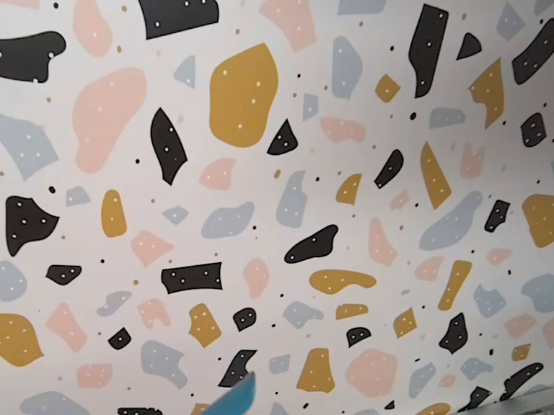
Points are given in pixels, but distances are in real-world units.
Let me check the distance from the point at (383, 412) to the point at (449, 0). 35.5 cm.
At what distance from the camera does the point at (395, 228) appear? 45.6 cm.
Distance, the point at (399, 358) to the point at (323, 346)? 8.8 cm.
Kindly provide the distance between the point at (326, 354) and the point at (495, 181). 20.3 cm.
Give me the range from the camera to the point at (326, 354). 46.9 cm.
